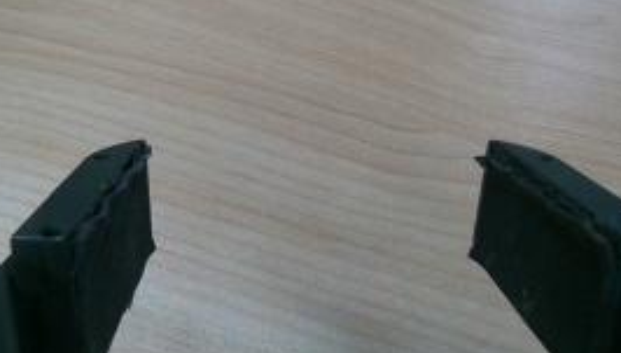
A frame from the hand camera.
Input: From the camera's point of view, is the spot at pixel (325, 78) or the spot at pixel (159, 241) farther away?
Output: The spot at pixel (325, 78)
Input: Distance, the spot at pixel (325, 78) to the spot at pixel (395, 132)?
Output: 3.3 cm
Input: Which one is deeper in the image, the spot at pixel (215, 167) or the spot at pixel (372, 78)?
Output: The spot at pixel (372, 78)
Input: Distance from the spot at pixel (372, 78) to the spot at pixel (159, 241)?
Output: 9.8 cm
